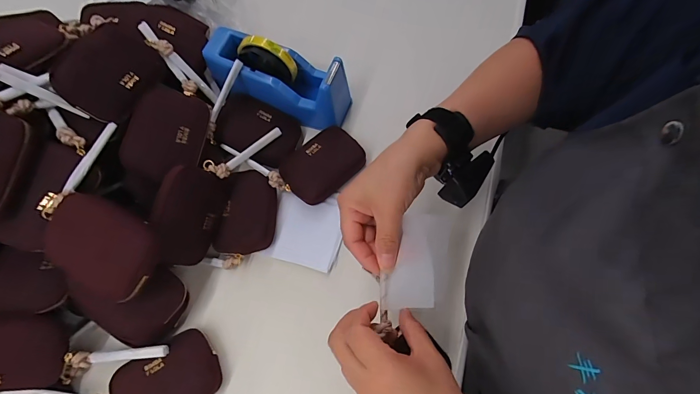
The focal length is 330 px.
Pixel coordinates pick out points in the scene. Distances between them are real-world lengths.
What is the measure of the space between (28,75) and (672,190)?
0.601 metres

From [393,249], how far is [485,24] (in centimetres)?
117.5

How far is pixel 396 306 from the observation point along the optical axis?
11.31 inches

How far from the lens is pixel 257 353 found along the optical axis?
427 mm

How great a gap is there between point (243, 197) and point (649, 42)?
0.432 m

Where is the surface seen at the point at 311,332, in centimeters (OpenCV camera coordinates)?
(-5.4, 18.8, 45.3)

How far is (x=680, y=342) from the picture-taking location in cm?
17.0

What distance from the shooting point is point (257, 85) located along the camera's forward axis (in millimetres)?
458

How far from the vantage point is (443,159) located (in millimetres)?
332

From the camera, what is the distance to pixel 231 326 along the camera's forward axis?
42.4 centimetres

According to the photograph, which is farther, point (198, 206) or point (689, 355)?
point (198, 206)

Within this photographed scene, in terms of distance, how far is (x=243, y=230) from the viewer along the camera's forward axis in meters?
0.429

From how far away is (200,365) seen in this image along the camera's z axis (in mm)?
376

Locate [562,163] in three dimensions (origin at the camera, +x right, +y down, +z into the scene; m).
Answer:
(0.187, -0.030, 0.286)

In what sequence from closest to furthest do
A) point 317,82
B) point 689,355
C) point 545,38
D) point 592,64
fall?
point 689,355 → point 592,64 → point 545,38 → point 317,82

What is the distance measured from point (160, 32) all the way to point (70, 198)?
9.91 inches

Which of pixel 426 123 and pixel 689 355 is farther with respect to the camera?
pixel 426 123

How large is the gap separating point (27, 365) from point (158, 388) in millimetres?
139

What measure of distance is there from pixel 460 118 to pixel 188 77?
14.44 inches

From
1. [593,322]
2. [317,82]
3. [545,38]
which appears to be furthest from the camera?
[317,82]

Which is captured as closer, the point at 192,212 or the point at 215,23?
the point at 192,212

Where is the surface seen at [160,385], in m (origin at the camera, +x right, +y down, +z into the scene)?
(-0.212, 0.211, 0.366)

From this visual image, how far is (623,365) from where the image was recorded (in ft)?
0.630
